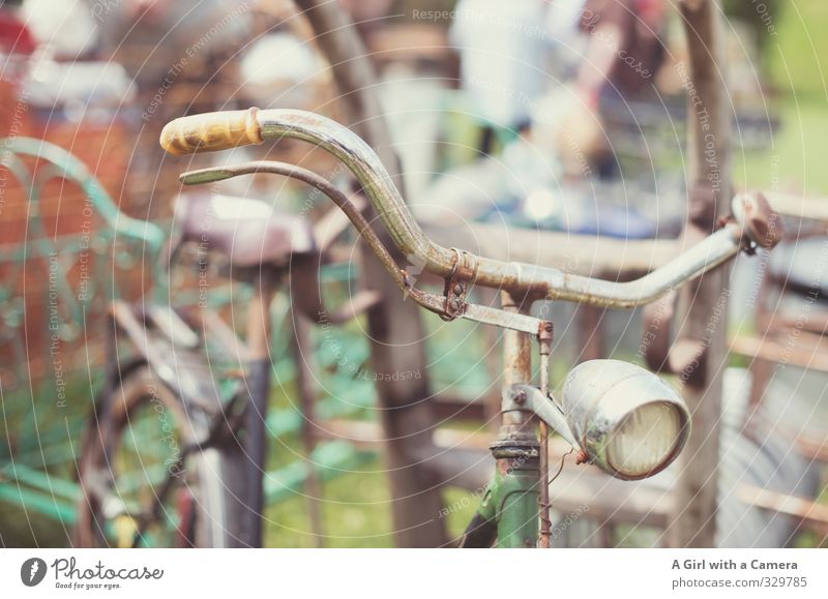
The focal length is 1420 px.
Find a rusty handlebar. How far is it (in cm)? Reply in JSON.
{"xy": [445, 258], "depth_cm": 128.7}
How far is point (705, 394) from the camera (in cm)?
180.7
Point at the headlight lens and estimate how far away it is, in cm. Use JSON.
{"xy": [644, 439], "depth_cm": 121.6}
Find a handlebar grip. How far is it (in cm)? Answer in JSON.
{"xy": [211, 131], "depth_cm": 121.2}
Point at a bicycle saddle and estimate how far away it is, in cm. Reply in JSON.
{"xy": [240, 231], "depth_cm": 194.8}
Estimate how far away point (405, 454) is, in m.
2.06
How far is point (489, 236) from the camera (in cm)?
194.6
